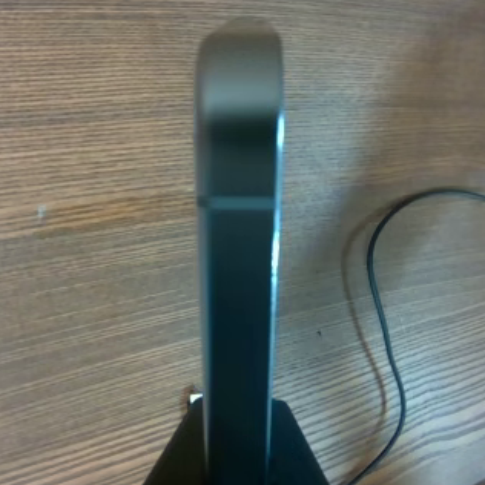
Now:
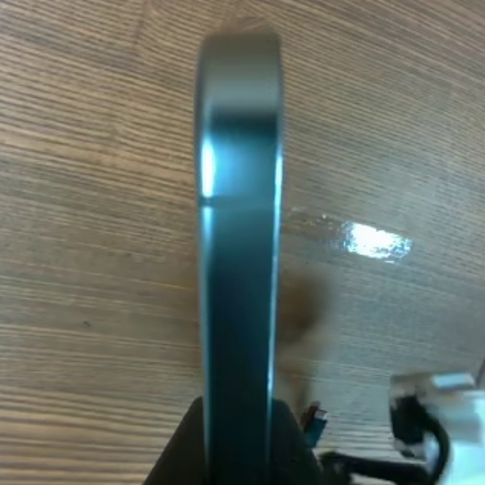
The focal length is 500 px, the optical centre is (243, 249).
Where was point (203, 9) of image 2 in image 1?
out of view
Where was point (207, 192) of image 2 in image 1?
moved
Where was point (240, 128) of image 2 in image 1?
moved
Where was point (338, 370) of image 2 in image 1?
[193, 347]
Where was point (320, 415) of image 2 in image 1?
[196, 398]
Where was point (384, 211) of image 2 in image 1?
[149, 170]
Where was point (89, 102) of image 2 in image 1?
out of view
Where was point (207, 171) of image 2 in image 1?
moved
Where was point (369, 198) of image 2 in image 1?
[124, 165]
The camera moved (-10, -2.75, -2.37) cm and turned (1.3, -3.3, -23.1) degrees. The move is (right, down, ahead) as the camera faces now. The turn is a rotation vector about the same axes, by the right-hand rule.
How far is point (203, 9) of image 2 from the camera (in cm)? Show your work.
In image 1: out of view, so can't triangulate
Depth ~ 22.7 cm
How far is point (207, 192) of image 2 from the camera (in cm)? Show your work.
In image 1: it moved, so can't triangulate
Depth ~ 5.3 cm
